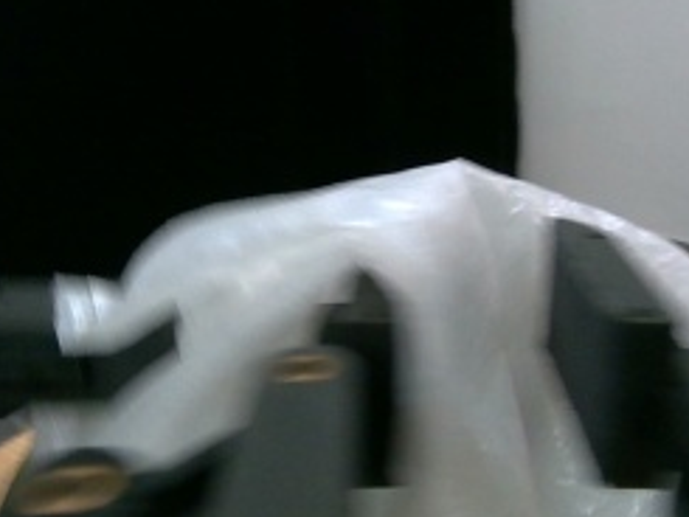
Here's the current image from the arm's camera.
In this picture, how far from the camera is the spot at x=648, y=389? Looks like 7.1 cm.
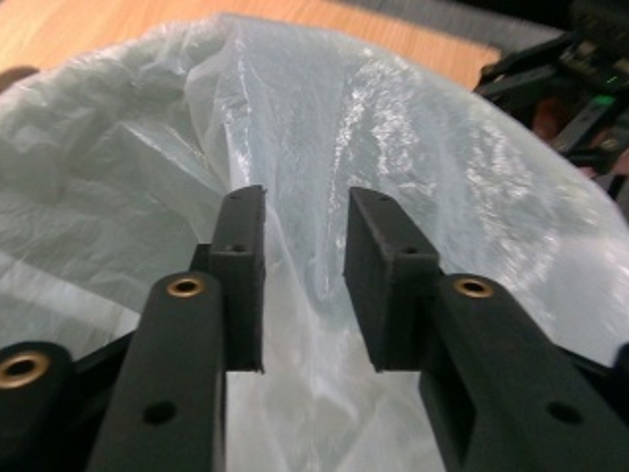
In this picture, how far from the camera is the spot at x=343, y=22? Looks like 47.6 cm.
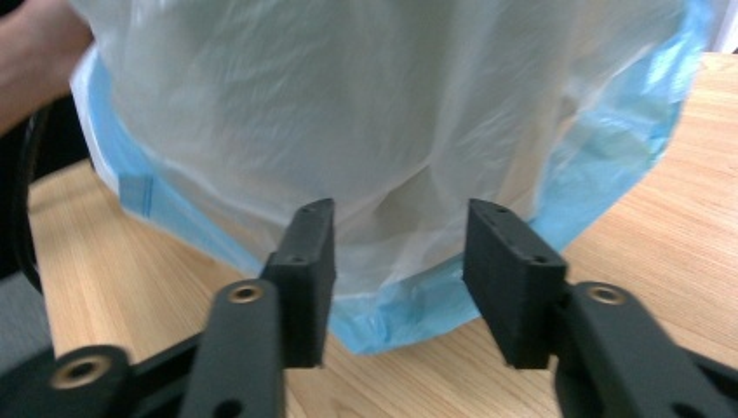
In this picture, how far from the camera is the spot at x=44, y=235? Looks like 32.5 cm.
